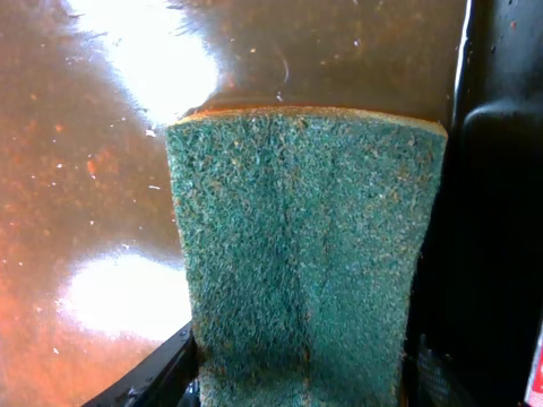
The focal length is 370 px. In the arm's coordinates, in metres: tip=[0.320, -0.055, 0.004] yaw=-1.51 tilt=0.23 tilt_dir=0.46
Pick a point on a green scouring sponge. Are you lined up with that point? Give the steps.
Green scouring sponge: pixel (304, 249)
Where the gripper would land: (308, 334)
Error right in the picture ≈ 0.001 m
Error up in the picture ≈ 0.027 m
Picture right, in the arm's axes = (cos(yaw), sin(yaw)) = (cos(-1.51), sin(-1.51)) = (0.061, -0.998)
Picture up, in the arm's axes = (-sin(yaw), cos(yaw)) = (0.998, 0.061)
Move = error right · picture right + error up · picture up = 0.001 · (0.061, -0.998) + 0.027 · (0.998, 0.061) = (0.027, 0.001) m
Goal = tip + move = (0.320, -0.055) + (0.027, 0.001) = (0.347, -0.054) m
Length of the move = √(0.027² + 0.001²) = 0.027 m
Lined up (within 0.02 m)? 0.027 ≥ 0.02, so no
